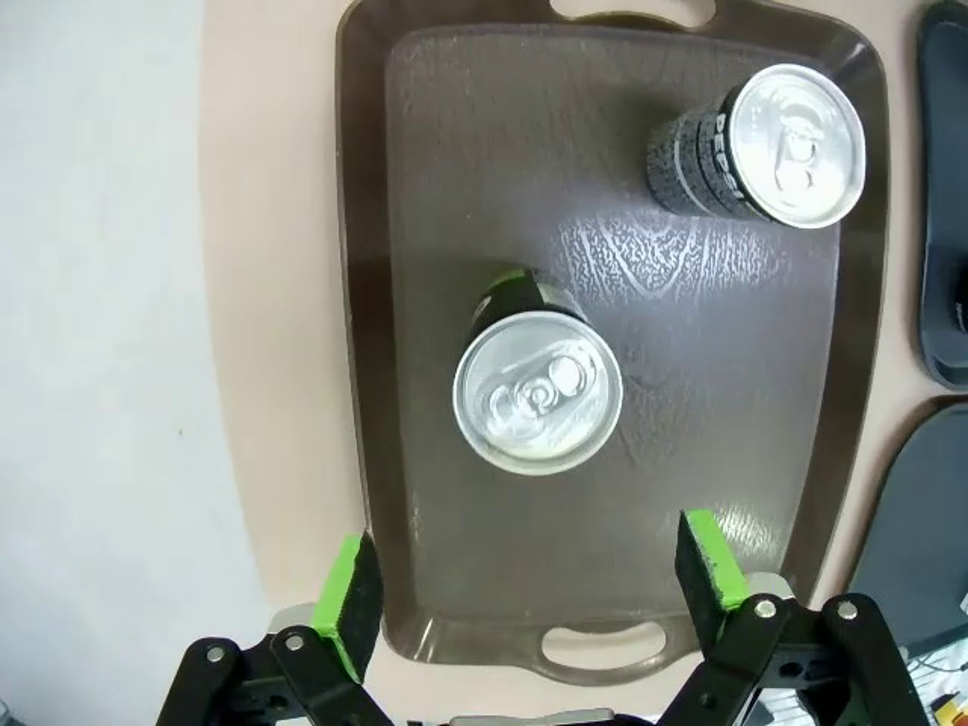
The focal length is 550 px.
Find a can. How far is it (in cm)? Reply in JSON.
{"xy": [536, 378], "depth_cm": 16.6}
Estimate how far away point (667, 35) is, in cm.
23.3
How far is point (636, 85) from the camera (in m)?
0.242
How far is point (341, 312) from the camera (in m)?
0.285
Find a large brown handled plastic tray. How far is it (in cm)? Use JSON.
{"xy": [499, 120], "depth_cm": 25.1}
